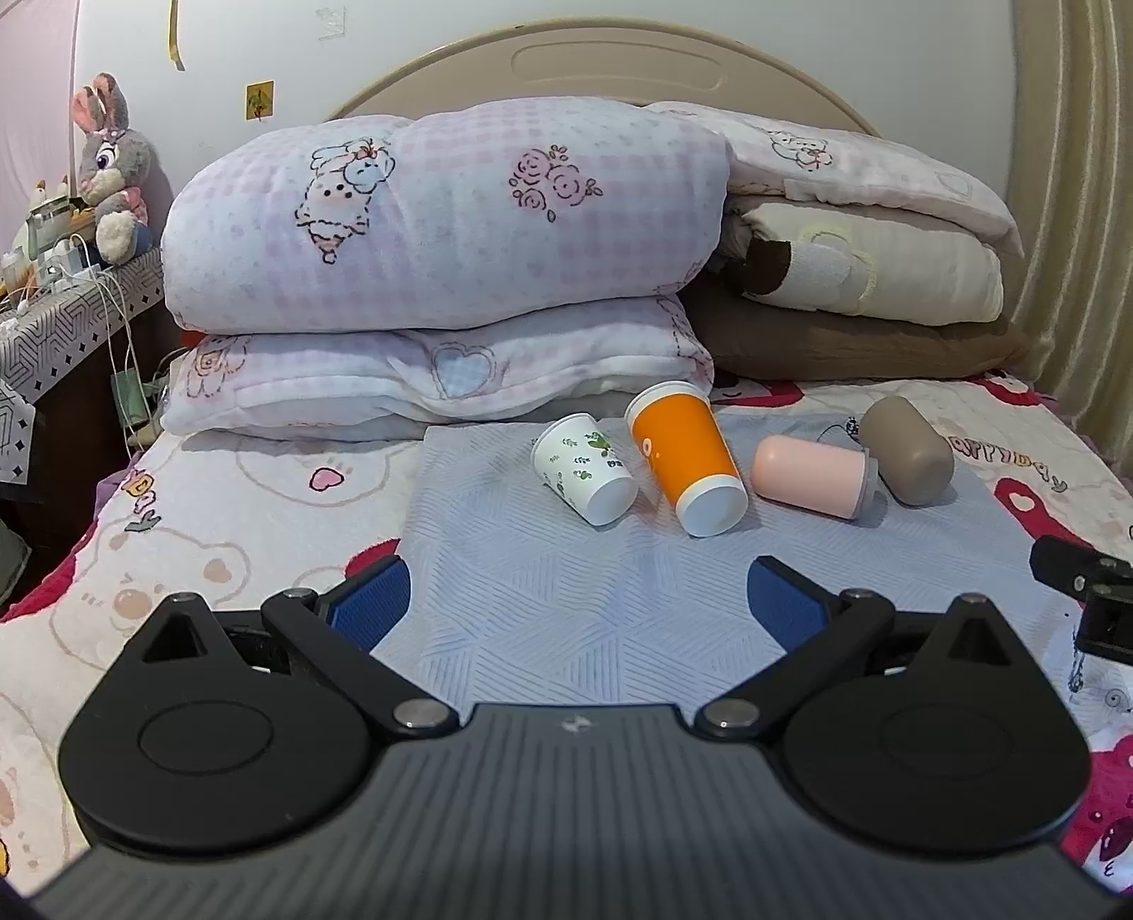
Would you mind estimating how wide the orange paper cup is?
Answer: 6.8cm
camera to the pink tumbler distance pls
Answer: 43.8cm
